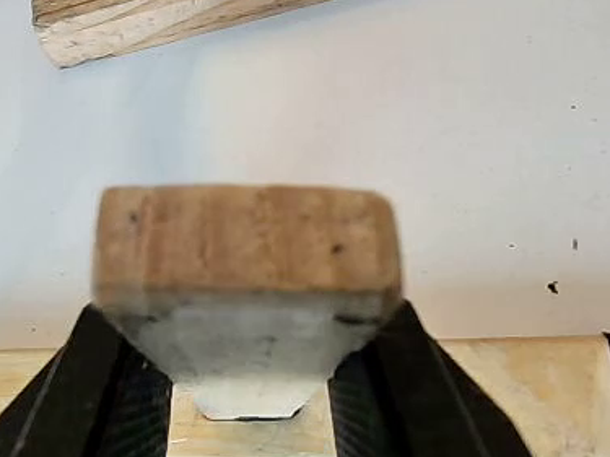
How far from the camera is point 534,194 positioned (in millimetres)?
198

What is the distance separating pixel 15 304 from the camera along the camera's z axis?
0.595 ft

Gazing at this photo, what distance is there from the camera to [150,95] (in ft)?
0.733

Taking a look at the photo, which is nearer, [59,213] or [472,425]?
[472,425]

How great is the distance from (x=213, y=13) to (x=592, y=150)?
0.544 ft

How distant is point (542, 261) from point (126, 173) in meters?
0.165

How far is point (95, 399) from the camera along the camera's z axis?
0.197 ft

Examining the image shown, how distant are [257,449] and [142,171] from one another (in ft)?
0.410

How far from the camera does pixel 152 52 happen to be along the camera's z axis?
0.766 feet

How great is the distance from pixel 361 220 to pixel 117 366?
0.038 metres

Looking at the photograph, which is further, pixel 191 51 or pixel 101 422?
pixel 191 51

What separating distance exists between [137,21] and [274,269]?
20.5cm

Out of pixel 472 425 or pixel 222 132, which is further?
pixel 222 132

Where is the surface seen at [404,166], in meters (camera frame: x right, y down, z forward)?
(0.038, -0.024, 0.204)

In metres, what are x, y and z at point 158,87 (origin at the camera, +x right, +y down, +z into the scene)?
(-0.068, -0.066, 0.225)

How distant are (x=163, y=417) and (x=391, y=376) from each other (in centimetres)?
3.9

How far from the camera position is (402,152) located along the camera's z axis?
206mm

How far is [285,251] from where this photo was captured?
0.187 ft

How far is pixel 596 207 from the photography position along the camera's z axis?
195 millimetres

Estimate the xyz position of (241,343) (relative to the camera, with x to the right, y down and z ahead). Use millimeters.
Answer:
(-9, 16, 67)

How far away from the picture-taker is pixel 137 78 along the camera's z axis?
8.96 inches
